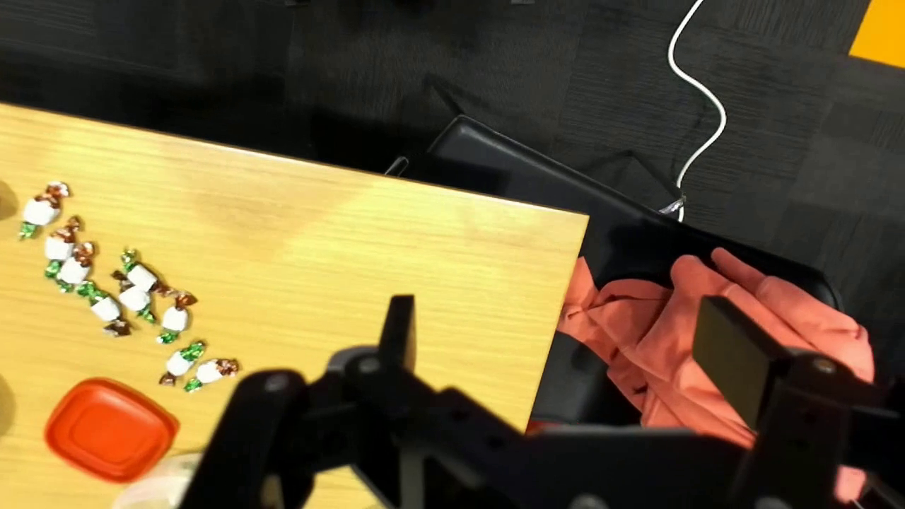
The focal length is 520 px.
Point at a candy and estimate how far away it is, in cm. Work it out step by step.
Position in the image: (218, 368)
Edges: (188, 380), (237, 362)
Size in pixels = sqrt((237 - 188)^2 + (380 - 362)^2) = 52 px
Actual size: about 5.5 cm
Distance from the camera = focal length * actual size / size in pixels = 520 * 5.5 / 52 = 55.0 cm
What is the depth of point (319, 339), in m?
0.527
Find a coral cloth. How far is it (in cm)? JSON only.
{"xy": [633, 319], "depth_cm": 73.4}
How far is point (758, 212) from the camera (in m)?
1.367
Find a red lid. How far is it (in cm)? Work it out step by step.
Position in the image: (111, 430)
Edges: (60, 401), (157, 460)
Size in pixels = sqrt((157 - 60)^2 + (460 - 401)^2) = 114 px
Actual size: about 11.3 cm
Distance from the camera = focal length * actual size / size in pixels = 520 * 11.3 / 114 = 51.5 cm
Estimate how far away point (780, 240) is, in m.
1.400
